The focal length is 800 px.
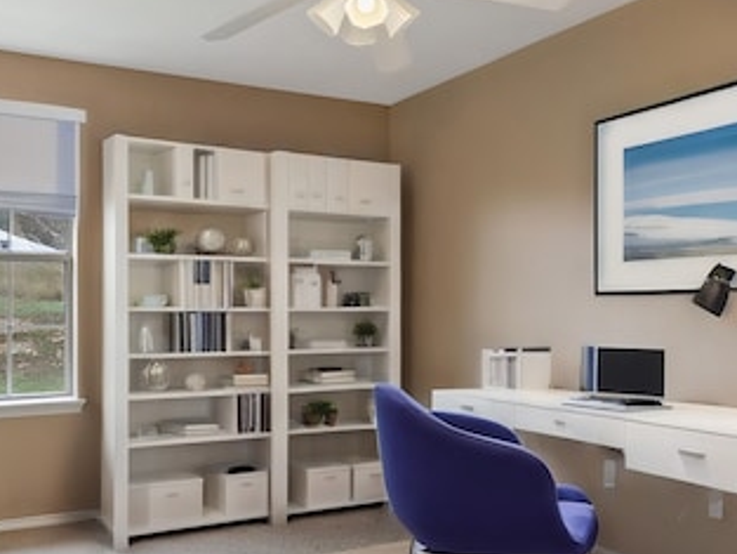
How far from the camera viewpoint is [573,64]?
3.86 meters

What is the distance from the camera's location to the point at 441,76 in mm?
4679

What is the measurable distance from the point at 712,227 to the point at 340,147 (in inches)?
102

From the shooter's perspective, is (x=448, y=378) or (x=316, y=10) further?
(x=448, y=378)

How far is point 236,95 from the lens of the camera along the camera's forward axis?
4.82 meters

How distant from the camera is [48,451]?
4.22 meters

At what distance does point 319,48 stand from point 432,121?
3.36 feet

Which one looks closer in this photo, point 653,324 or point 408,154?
point 653,324

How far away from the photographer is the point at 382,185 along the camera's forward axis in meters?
4.80

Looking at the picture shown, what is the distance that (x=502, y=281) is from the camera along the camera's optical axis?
4.29 meters

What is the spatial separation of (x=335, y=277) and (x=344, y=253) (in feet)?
0.64

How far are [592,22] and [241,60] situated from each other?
182 cm

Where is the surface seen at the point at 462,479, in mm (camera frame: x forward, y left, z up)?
(2336, -277, -599)

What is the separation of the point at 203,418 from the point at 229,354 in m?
0.44

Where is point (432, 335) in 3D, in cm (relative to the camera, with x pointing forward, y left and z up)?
(487, -39, -36)

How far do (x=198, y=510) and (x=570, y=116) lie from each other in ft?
9.05

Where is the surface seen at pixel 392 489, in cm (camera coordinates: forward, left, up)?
(259, -8, -70)

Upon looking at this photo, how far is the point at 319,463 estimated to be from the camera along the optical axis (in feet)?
15.7

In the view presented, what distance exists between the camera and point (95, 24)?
3786mm

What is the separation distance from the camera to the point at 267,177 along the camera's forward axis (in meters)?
4.50

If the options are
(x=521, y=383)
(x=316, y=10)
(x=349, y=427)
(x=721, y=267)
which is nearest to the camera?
(x=316, y=10)

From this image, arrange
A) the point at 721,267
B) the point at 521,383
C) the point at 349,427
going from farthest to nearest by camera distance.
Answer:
the point at 349,427 → the point at 521,383 → the point at 721,267

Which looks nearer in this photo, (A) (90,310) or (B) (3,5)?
(B) (3,5)
